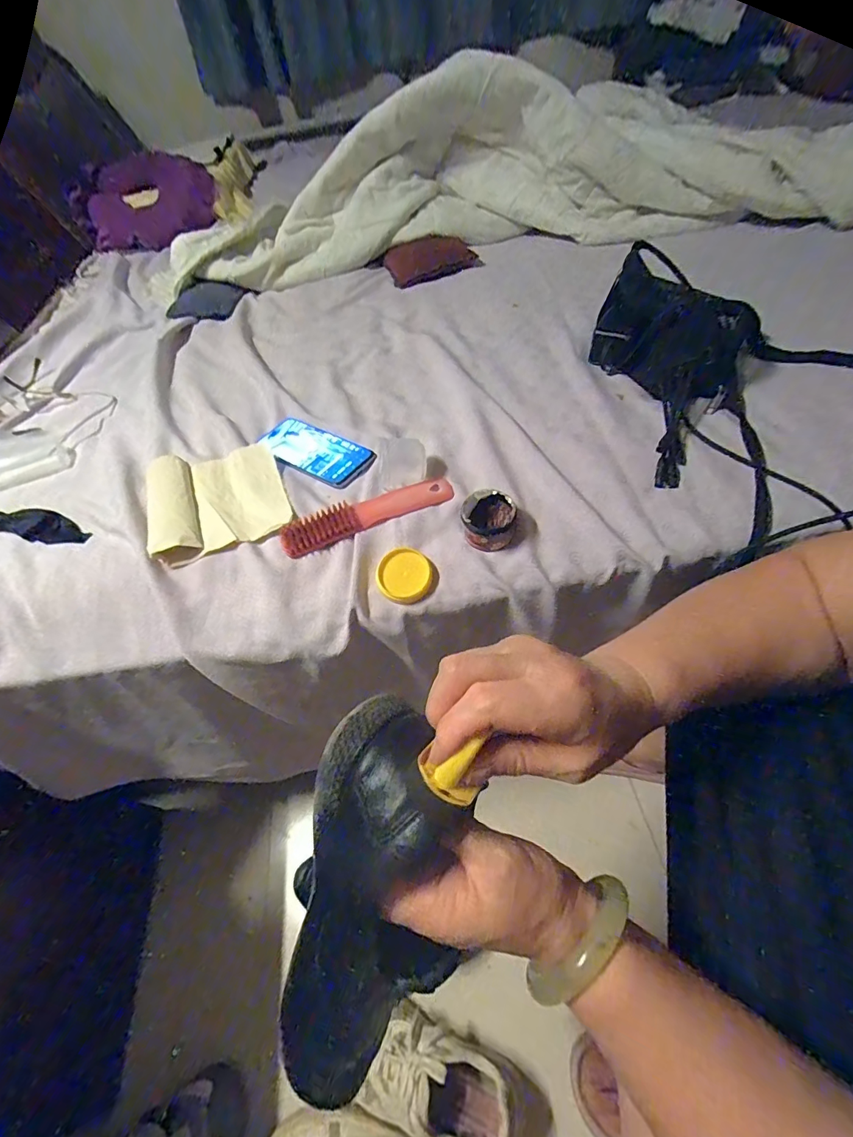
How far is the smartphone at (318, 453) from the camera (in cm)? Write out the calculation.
Edges: (269, 432), (363, 473)
Actual size parallel to the image plane ≈ 13.2 cm
Apparent size = √((363 - 269)² + (473 - 432)²) = 103 px
Focal length ≈ 450 px
Depth = focal length · actual size / apparent size = 450 · 13.2 / 103 = 57.7 cm
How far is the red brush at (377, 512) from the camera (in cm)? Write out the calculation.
Edges: (281, 545), (449, 482)
Actual size parallel to the image plane ≈ 19.7 cm
Apparent size = √((449 - 281)² + (545 - 482)²) = 179 px
Depth = focal length · actual size / apparent size = 450 · 19.7 / 179 = 49.5 cm
